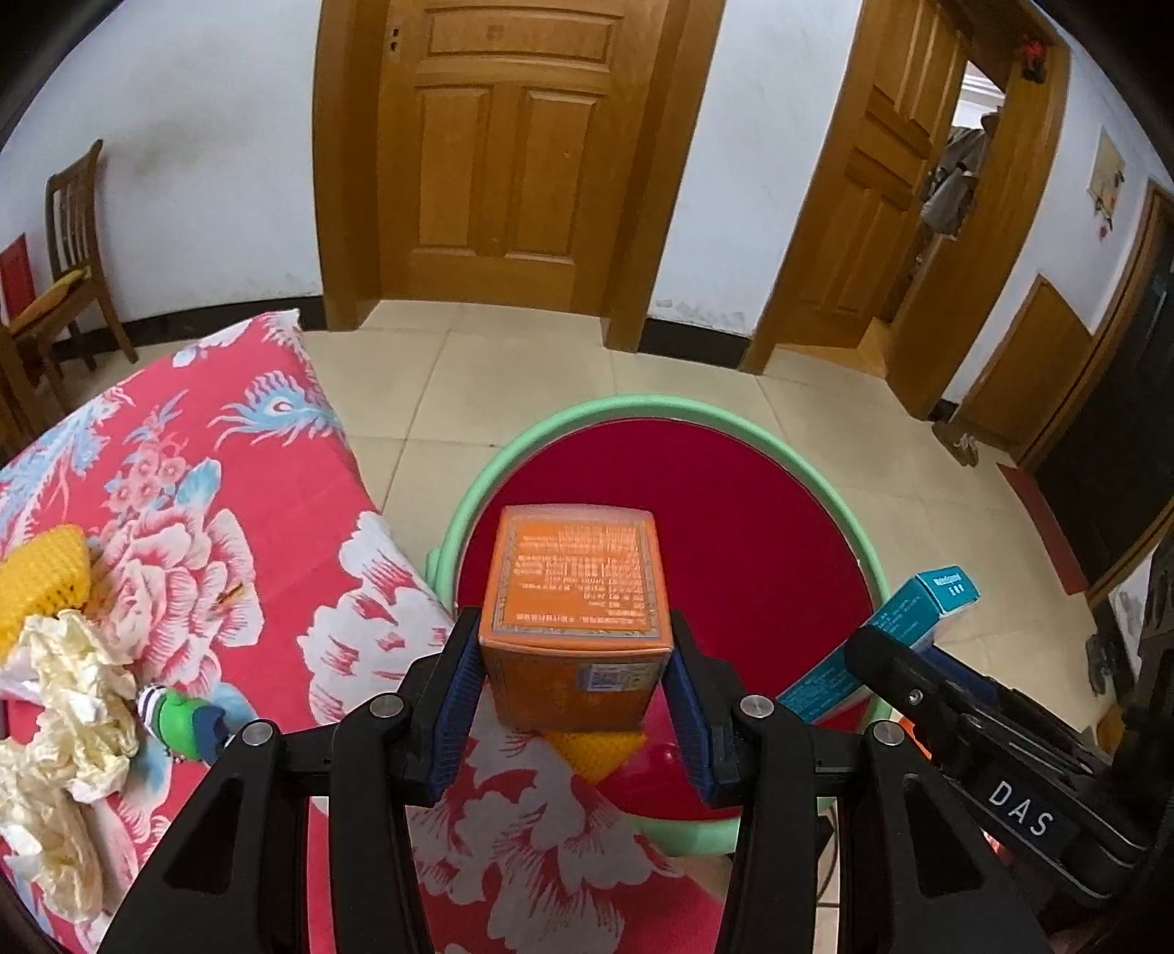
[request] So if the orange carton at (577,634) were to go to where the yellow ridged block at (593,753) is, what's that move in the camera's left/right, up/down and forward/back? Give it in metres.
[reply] right 0.005 / down 0.052 / forward 0.032
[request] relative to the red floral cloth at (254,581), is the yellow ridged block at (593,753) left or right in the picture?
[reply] right
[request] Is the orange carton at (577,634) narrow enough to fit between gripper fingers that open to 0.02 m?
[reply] Nope
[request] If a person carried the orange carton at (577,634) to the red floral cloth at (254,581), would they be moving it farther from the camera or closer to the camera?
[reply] farther
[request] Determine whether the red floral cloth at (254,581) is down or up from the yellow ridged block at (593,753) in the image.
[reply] up
